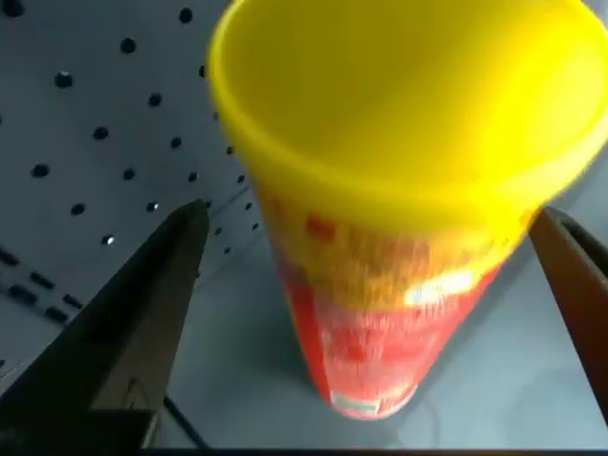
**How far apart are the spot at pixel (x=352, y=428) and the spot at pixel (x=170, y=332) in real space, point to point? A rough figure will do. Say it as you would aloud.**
Seven inches

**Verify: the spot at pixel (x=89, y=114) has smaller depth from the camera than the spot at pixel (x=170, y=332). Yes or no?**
No

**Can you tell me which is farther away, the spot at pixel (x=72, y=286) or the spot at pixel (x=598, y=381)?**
The spot at pixel (x=72, y=286)

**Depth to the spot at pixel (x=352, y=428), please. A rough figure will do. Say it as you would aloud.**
Nine inches

